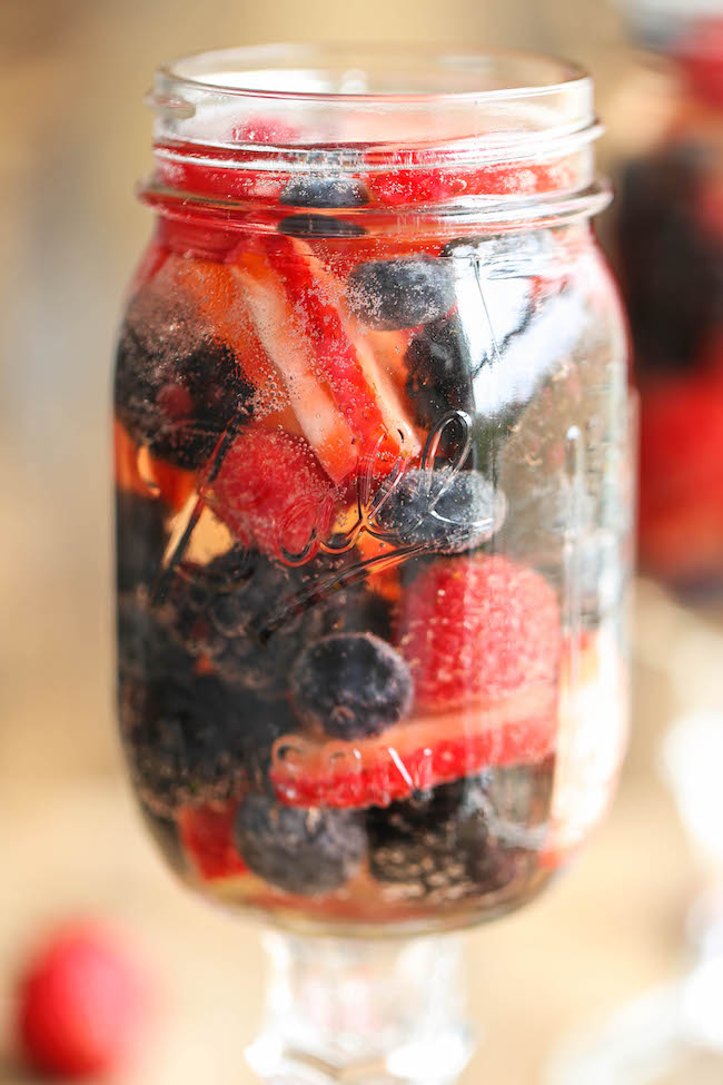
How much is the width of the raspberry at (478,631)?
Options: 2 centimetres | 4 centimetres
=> 2 centimetres
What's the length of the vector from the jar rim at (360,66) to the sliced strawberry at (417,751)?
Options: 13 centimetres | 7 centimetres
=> 13 centimetres
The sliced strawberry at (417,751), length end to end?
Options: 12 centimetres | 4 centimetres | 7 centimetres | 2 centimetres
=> 4 centimetres
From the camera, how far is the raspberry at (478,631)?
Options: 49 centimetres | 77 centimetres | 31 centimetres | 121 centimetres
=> 31 centimetres
